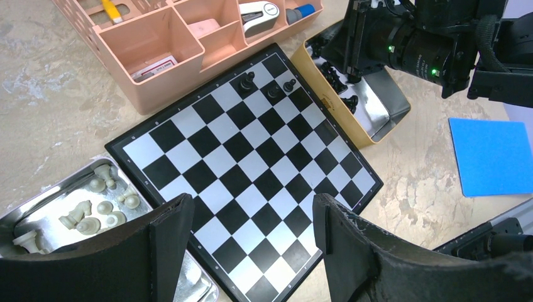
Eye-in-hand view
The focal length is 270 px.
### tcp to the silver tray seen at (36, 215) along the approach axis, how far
about 5.6 centimetres

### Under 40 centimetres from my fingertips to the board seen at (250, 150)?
yes

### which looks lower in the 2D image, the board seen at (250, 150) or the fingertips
the fingertips

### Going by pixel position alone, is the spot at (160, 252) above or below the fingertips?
below

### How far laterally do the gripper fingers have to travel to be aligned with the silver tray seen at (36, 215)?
23.1 centimetres to the left

